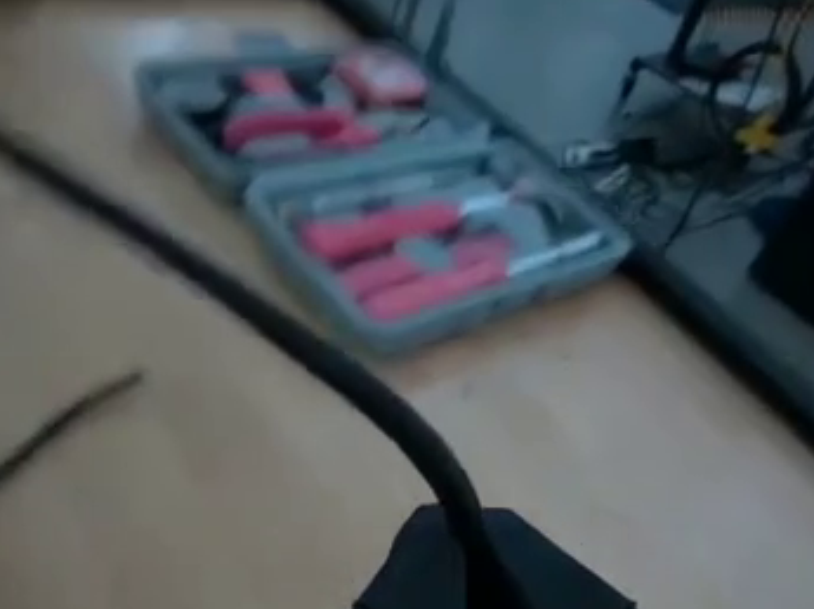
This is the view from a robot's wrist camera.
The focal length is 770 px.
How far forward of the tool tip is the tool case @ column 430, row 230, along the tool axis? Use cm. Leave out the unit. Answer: 33.9
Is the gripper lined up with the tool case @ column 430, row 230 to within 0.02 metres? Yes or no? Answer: yes
